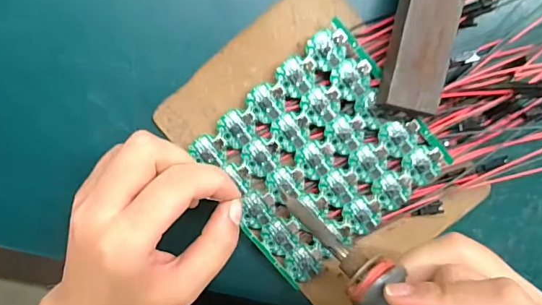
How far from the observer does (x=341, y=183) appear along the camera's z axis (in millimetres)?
259

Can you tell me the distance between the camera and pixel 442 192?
0.270 meters

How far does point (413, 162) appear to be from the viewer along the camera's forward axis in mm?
263

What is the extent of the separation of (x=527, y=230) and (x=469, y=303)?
15.2 centimetres

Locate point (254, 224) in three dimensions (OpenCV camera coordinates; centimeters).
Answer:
(-1.1, 4.2, 25.8)

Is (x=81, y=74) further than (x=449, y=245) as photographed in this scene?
Yes

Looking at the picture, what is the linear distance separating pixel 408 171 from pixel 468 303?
9.7 centimetres

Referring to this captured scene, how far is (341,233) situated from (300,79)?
93 millimetres

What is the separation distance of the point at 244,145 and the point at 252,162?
0.011 m

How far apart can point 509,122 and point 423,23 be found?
0.305 feet

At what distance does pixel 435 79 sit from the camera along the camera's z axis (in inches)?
9.55

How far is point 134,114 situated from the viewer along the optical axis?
0.816 feet

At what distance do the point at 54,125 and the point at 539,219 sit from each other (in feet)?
1.016

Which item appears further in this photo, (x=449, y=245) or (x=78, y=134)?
(x=78, y=134)

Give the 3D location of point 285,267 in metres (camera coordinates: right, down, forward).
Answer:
(0.008, 0.068, 0.263)

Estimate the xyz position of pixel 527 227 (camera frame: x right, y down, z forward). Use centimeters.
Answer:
(16.4, 4.8, 30.0)

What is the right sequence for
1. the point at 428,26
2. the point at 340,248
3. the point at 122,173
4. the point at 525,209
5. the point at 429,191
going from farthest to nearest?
the point at 525,209 > the point at 429,191 > the point at 428,26 > the point at 340,248 > the point at 122,173

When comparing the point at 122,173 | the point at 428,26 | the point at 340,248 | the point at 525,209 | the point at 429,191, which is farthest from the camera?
the point at 525,209

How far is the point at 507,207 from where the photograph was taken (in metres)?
0.295

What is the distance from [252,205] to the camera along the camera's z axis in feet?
0.841

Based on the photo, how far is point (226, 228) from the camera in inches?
8.73

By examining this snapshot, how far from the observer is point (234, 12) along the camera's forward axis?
0.248 metres

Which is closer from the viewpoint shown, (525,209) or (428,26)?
(428,26)
